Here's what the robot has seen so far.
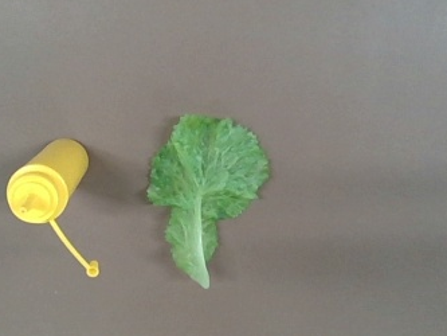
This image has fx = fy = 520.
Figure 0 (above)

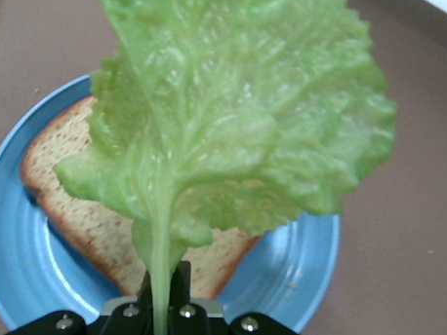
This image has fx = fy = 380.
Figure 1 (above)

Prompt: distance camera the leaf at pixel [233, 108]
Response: 115 mm

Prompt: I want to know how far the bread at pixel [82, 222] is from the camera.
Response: 195 mm

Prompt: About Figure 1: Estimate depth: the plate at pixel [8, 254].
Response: 187 mm

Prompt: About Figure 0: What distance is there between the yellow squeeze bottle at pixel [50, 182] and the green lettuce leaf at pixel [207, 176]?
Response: 179 mm

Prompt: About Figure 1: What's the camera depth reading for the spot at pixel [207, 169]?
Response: 119 mm

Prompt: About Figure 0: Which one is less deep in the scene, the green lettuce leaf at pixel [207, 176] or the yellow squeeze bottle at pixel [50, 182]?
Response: the yellow squeeze bottle

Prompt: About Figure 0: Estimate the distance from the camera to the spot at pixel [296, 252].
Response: 573 mm

